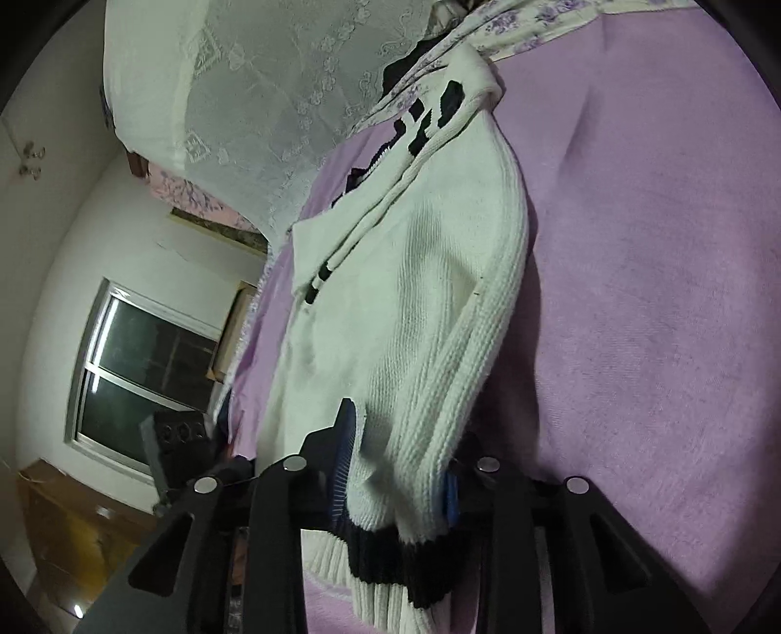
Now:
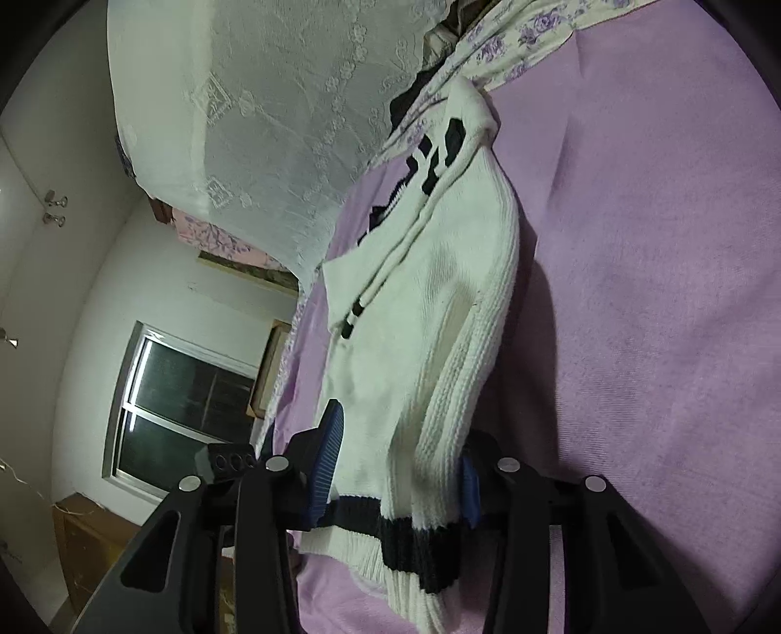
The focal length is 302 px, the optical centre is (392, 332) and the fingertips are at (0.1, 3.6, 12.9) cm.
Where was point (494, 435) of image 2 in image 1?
[474, 430]
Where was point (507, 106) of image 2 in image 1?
[514, 75]
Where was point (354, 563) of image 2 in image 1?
[305, 559]
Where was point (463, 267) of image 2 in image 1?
[450, 232]
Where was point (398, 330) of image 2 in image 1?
[367, 297]
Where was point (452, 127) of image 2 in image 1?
[450, 89]
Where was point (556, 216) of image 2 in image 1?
[568, 185]
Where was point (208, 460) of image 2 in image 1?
[154, 429]
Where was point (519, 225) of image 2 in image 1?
[523, 192]
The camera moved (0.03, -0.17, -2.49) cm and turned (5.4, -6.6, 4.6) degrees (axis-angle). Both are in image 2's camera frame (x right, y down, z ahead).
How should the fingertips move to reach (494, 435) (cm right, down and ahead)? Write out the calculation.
Match in image 1: (474, 430)
Lens distortion: too large to triangulate
Depth by eye ≈ 11.3 cm
Right of the camera ≈ 4.1 cm
Down from the camera ≈ 4.2 cm
Offset = (right, down, depth) - fingertips = (4.1, 4.2, 11.3) - (0.1, 3.6, 12.9) = (4.0, 0.6, -1.6) cm
Would the fingertips close on that exact spot? maybe
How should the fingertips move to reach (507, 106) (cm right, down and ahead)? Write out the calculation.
Match in image 1: (514, 75)
Lens distortion: significant, but it mostly cancels in the depth
Corrected for the turn = (514, 75) rotated by (-5.4, 6.6, -4.6) degrees = (526, 100)
Shift in x = 526 - 507 = 19 px
Pixels from centre = 526 - 392 = 134 px
Depth = (focal length × move right - pixels from centre × move ahead) / shift = (302 × 0.03 - 134 × (-2.49)) / 19 = (9.06 - (-333.66)) / 19 = 342.72 / 19 = 18.0 cm
Right of the camera ≈ 9.3 cm
Down from the camera ≈ -18.4 cm
Offset = (right, down, depth) - fingertips = (9.3, -18.4, 18.0) - (0.1, 3.6, 12.9) = (9.2, -22.0, 5.1) cm
Would the fingertips close on that exact spot? no
